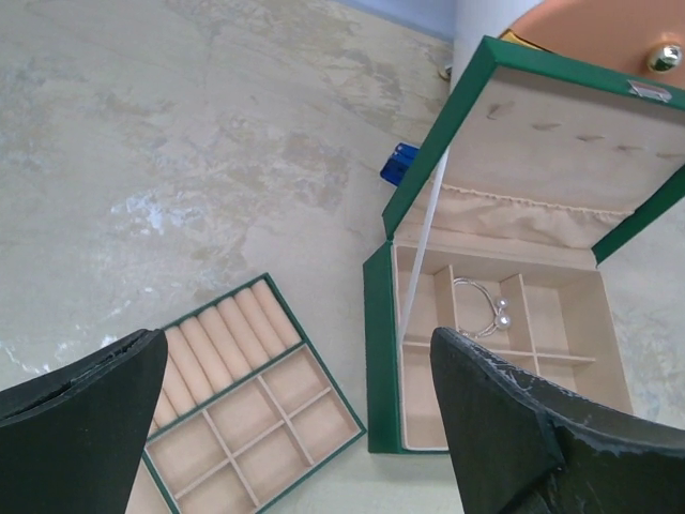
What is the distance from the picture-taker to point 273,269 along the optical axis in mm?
417

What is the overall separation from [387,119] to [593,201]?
9.15 inches

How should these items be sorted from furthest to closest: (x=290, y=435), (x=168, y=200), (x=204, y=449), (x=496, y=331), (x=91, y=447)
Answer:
(x=496, y=331) → (x=168, y=200) → (x=290, y=435) → (x=204, y=449) → (x=91, y=447)

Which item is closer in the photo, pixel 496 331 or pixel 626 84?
pixel 626 84

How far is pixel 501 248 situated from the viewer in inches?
17.08

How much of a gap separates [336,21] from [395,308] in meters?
0.38

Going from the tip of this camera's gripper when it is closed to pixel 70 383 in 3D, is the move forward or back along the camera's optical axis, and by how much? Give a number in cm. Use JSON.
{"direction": "back", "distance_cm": 5.7}

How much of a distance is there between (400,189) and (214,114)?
0.21 metres

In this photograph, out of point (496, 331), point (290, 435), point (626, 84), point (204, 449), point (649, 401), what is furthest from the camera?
point (649, 401)

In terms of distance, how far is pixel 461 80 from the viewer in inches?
12.06

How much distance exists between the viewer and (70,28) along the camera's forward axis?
0.44m

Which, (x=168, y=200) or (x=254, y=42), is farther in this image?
(x=254, y=42)

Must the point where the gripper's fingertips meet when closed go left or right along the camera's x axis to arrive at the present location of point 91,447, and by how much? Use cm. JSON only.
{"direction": "left", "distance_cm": 3.9}

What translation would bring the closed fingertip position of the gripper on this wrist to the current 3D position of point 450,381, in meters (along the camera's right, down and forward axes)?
(0.044, 0.008, -0.021)

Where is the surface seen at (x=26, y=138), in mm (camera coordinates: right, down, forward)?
(-277, -103, 386)

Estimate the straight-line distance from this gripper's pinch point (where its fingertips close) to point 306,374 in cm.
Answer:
25.4

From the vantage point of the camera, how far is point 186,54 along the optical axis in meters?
0.47

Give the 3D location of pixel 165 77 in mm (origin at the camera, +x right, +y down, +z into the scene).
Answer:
(-179, -181, 455)

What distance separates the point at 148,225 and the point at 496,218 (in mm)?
305

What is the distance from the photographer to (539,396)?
9.0 cm

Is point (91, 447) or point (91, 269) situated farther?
point (91, 269)

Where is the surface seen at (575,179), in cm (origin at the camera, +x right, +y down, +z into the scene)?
(19.2, -6.4, 38.8)

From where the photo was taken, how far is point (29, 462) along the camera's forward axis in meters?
0.07

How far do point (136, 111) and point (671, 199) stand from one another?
1.601ft

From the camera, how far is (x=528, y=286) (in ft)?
1.62

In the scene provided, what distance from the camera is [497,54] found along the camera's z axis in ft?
0.92

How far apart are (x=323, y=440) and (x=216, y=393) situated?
96 mm
